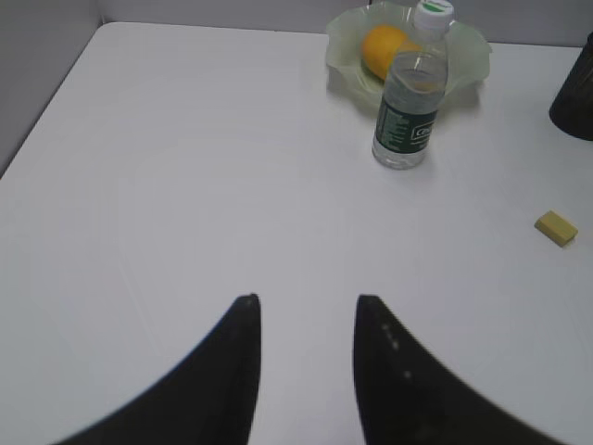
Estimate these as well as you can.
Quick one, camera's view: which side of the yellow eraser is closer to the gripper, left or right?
left
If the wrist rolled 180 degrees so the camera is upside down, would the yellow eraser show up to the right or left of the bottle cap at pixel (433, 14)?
left
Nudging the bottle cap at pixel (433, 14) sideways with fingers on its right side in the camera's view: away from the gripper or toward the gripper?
toward the gripper
